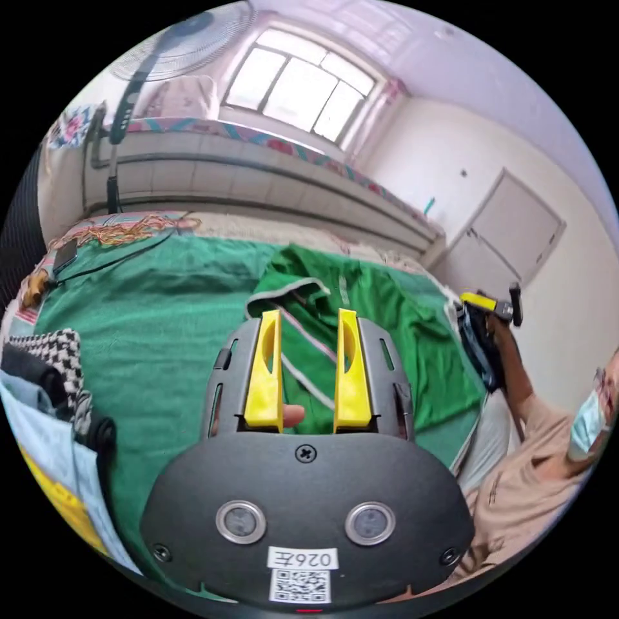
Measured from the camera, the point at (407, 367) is 46 centimeters away.
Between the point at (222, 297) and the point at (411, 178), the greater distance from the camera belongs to the point at (411, 178).
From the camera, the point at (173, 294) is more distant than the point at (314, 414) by 5 centimeters.
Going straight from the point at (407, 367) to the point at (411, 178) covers 350 centimeters.
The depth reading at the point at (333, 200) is 124 centimeters.
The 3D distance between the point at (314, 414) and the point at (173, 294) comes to 37 centimeters.
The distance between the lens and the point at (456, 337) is 73 centimeters.
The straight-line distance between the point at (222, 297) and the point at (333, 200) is 127 centimeters.
